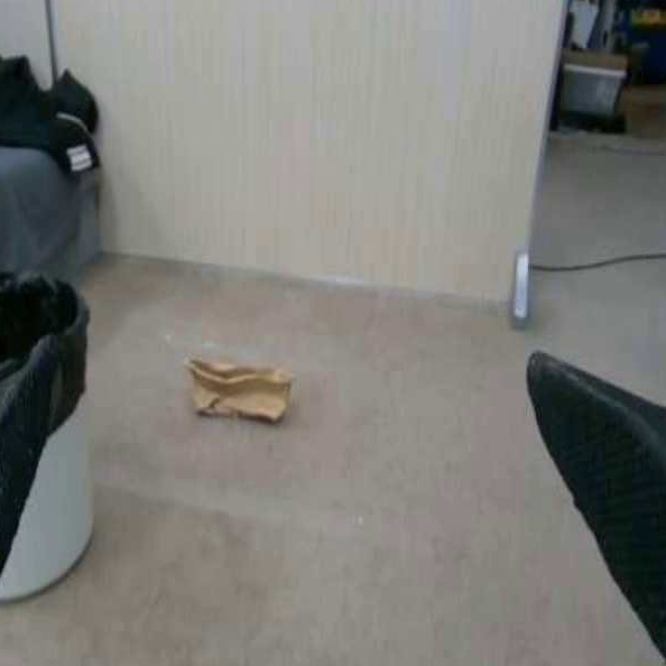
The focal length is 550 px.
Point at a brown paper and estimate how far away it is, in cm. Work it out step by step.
Location: (228, 389)
Opposite edges: (191, 385), (288, 396)
Size in pixels = √((288 − 191)² + (396 − 385)²) = 98 px
Real size ≈ 18.2 cm
Distance = focal length × real size / size in pixels = 550 × 18.2 / 98 = 102.1 cm
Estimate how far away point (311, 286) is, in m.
1.536
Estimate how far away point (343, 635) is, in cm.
66.0
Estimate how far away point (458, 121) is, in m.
1.358
